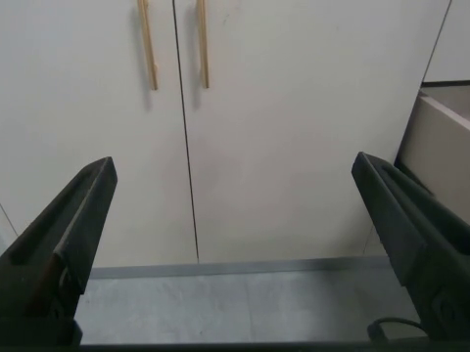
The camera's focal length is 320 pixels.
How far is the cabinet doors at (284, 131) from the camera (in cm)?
52.3
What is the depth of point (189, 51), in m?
0.436
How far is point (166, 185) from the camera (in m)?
0.568
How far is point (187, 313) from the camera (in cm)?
69.9
